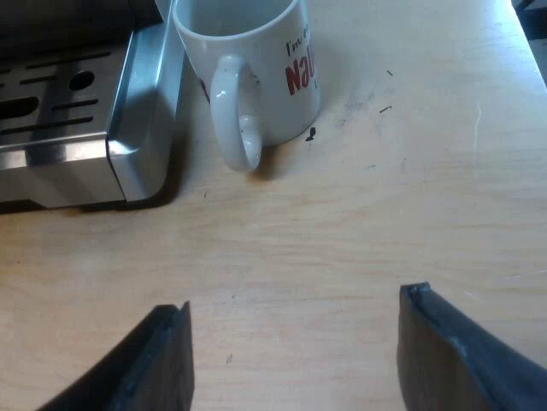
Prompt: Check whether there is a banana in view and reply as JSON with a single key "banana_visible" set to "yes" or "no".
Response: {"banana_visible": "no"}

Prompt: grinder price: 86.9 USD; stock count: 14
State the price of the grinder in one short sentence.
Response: The grinder costs 86.9 USD.

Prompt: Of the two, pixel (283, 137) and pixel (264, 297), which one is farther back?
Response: Pixel (283, 137)

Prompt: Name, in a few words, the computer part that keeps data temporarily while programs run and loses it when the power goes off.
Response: Random-access memory (RAM)

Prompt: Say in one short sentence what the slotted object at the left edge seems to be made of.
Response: It seems to be made of shiny metal.

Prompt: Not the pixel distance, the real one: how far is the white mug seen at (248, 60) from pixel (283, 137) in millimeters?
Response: 73 mm

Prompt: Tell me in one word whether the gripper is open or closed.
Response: Open

